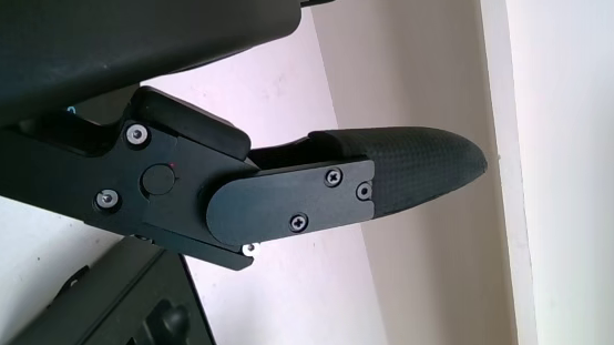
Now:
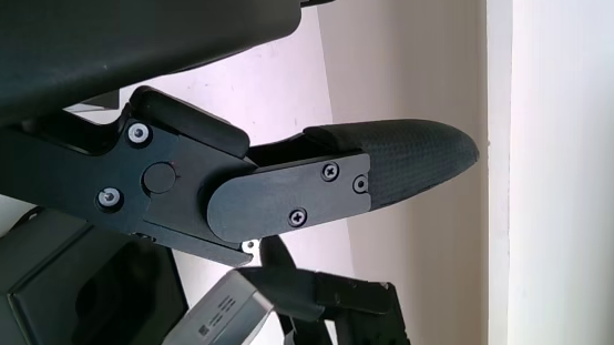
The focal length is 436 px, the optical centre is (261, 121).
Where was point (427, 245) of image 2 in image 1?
[448, 262]
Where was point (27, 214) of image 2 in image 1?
[68, 281]
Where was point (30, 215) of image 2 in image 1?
[71, 282]
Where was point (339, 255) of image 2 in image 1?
[362, 278]
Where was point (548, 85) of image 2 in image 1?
[550, 99]
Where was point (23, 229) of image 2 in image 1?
[67, 296]
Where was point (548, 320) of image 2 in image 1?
[579, 329]
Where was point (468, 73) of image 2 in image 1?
[470, 94]
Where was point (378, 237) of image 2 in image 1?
[399, 257]
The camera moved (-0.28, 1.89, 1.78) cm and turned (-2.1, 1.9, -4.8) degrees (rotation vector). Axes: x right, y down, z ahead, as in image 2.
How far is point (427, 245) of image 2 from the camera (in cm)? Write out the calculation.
In image 1: (448, 262)
Lens distortion: small
With the camera's turn undone = (448, 262) rotated by (2.1, -1.9, 4.8) degrees = (418, 257)
Disparity in y = 257 - 245 = 12 px
Pixels from centre = 257 - 121 = 136 px
Depth = (focal length * move down - pixels from centre * move ahead) / disparity = (436 * 1.89 - 136 * 1.78) / 12 = (824.04 - 242.08) / 12 = 581.96 / 12 = 48.5 cm
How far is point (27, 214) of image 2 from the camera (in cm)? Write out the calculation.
In image 1: (68, 281)
Lens distortion: small
With the camera's turn undone = (68, 281) rotated by (2.1, -1.9, 4.8) degrees = (41, 248)
Disparity in y = 248 - 214 = 34 px
Pixels from centre = 248 - 121 = 127 px
Depth = (focal length * move down - pixels from centre * move ahead) / disparity = (436 * 1.89 - 127 * 1.78) / 34 = (824.04 - 226.06) / 34 = 597.98 / 34 = 17.6 cm
